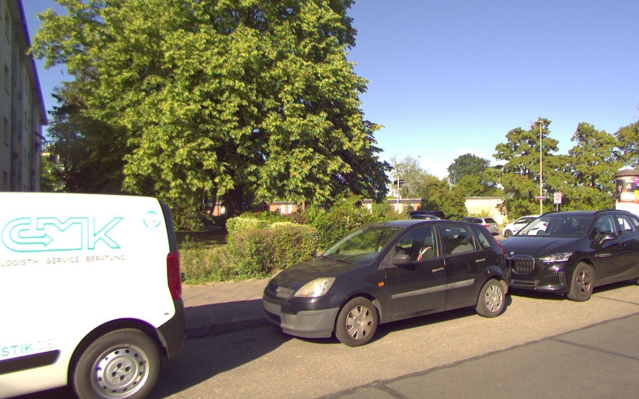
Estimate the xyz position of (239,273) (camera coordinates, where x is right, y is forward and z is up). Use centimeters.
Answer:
(-169, 916, -151)

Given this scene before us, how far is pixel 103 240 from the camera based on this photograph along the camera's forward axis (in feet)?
11.6

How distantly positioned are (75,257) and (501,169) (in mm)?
39574

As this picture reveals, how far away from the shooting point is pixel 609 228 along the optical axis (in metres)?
7.74

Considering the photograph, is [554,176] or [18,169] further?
[554,176]

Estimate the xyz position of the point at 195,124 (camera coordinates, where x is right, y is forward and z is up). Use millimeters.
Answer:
(-4037, 14340, 2349)

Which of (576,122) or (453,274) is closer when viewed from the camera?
(453,274)

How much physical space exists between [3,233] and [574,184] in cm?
3973

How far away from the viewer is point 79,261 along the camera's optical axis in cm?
341

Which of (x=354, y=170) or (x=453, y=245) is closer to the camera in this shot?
(x=453, y=245)

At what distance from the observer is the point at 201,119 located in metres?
14.3

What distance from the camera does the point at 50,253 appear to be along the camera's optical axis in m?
3.33

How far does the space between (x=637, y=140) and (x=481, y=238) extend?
120ft

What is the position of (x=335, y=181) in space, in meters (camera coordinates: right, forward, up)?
(0.72, 19.15, 0.79)

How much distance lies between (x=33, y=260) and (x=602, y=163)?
39325mm

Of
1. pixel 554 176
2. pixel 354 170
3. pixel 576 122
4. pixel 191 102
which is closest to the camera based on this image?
pixel 191 102

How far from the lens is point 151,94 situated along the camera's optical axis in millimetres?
14063

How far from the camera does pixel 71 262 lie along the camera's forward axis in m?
3.38

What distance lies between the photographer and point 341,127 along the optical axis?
19059 mm

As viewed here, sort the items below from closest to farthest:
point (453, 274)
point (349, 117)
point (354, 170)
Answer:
point (453, 274), point (349, 117), point (354, 170)

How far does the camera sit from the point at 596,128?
34.3m

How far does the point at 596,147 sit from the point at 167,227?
38.9m

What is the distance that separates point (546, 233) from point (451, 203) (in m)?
34.0
